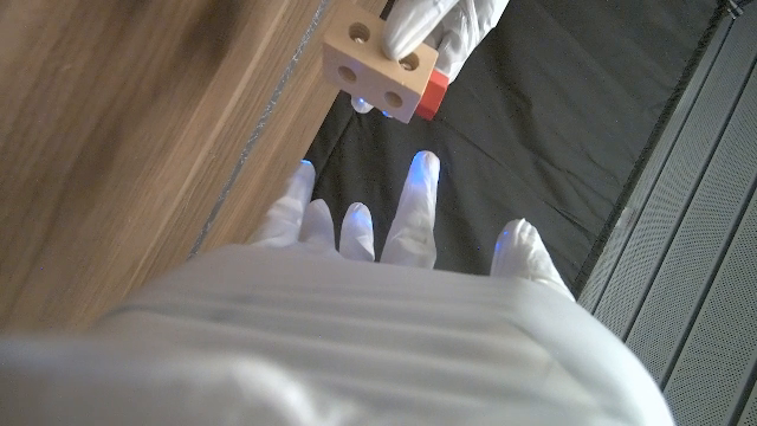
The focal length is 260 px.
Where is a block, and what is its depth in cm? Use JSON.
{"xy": [376, 78], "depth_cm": 14.8}
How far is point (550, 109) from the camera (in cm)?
71.5
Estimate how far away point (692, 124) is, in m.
1.428
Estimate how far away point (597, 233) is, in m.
0.741
